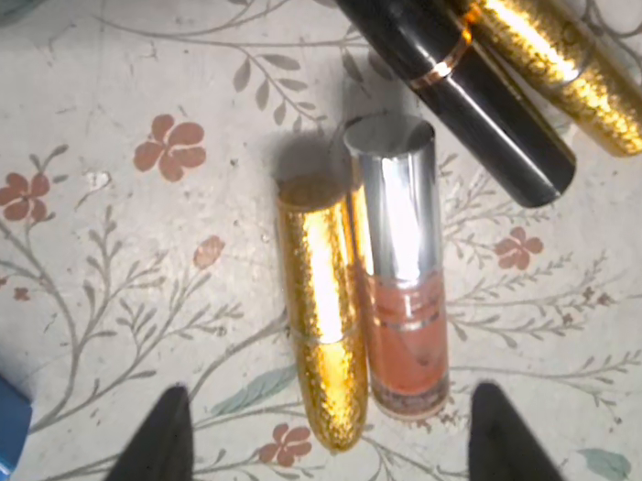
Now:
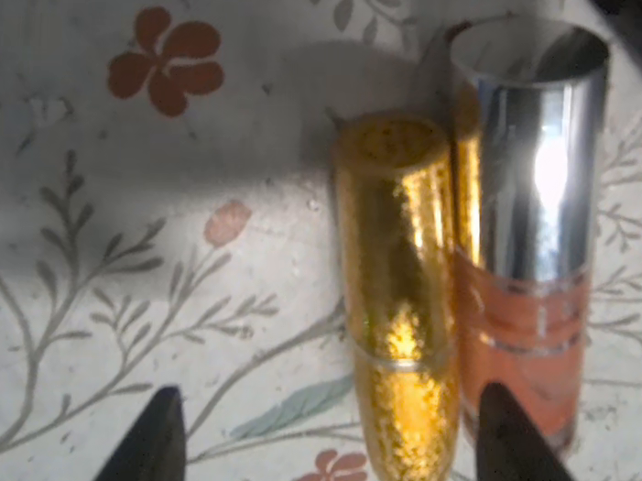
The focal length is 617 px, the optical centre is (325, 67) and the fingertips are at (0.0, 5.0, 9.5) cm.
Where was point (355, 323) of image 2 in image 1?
[293, 317]
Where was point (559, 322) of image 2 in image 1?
[422, 306]
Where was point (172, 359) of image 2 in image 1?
[170, 352]
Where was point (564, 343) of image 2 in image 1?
[427, 320]
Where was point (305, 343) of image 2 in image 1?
[262, 339]
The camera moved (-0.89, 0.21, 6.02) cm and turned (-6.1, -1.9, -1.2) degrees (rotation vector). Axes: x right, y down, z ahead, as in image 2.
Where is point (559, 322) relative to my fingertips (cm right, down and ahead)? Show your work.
In image 1: (422, 306)
Lens distortion: small
With the camera's turn undone = (422, 306) rotated by (6.1, 1.9, 1.2) degrees = (435, 236)
Disparity in x = 435 - 559 = -124 px
Pixels from centre = 435 - 325 = 110 px
Depth = (focal length × move right - pixels from centre × move ahead) / disparity = (617 × (-0.89) - 110 × 6.02) / (-124) = (-549.13 - 662.2) / (-124) = -1211.33 / (-124) = 9.8 cm
Right of the camera ≈ 3.7 cm
Down from the camera ≈ 3.8 cm
Offset = (right, down, depth) - fingertips = (3.7, 3.8, 9.8) - (0.0, 5.0, 9.5) = (3.7, -1.2, 0.3) cm
Is that point where the fingertips would close? maybe
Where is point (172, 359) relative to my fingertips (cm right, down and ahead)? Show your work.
In image 1: (170, 352)
Lens distortion: small, but non-square pixels can throw off triangulation
Estimated depth ≈ 11.5 cm
Right of the camera ≈ -2.9 cm
Down from the camera ≈ 5.1 cm
Offset = (right, down, depth) - fingertips = (-2.9, 5.1, 11.5) - (0.0, 5.0, 9.5) = (-2.9, 0.1, 2.0) cm
Is that point where the fingertips would close? no
